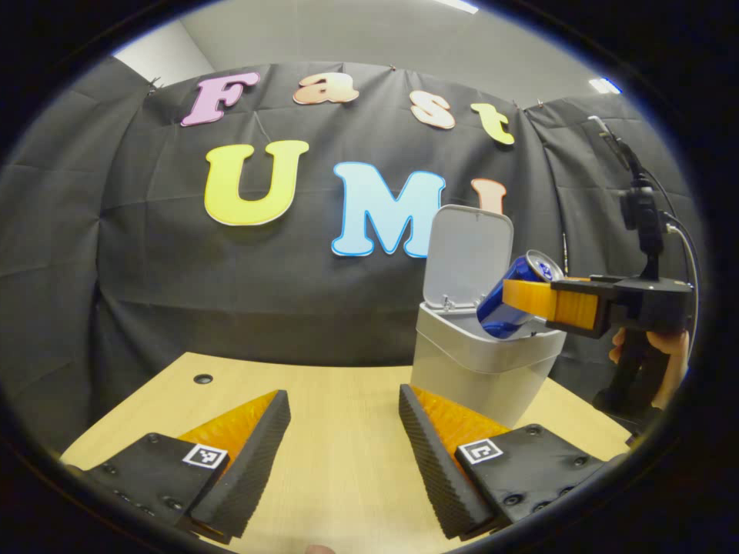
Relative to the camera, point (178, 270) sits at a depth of 23.0 inches.
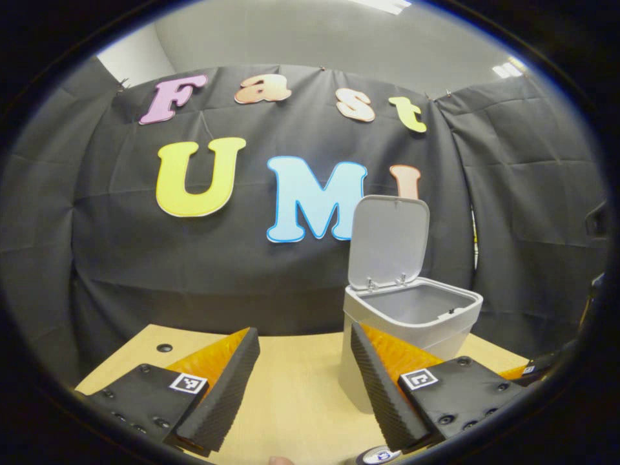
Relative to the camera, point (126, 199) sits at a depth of 20.3 inches.
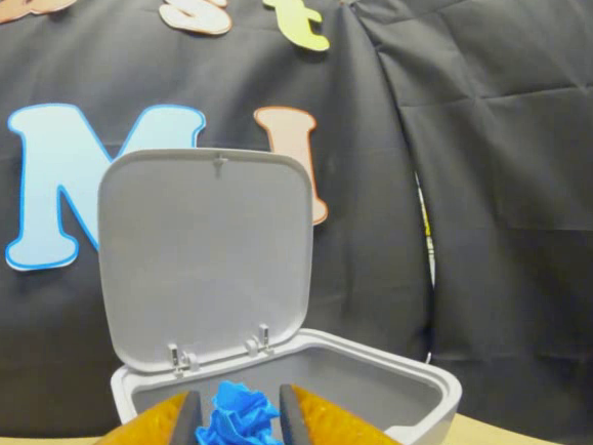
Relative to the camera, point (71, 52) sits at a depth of 18.6 inches.
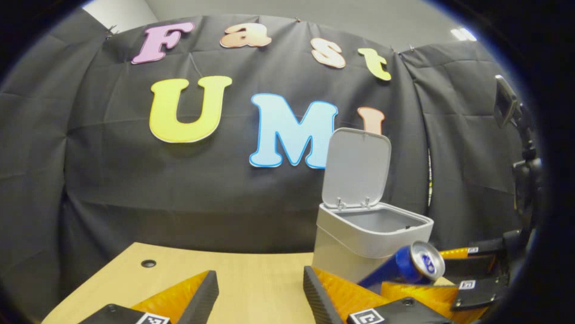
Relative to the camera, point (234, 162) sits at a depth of 26.0 inches.
